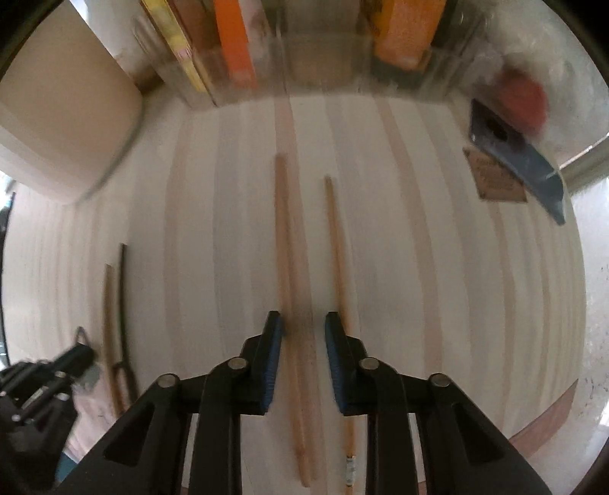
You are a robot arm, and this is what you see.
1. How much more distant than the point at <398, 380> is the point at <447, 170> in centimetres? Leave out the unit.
8.9
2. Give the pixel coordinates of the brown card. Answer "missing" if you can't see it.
<495, 179>
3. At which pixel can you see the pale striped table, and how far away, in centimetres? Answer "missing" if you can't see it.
<438, 267>, 14.8 centimeters
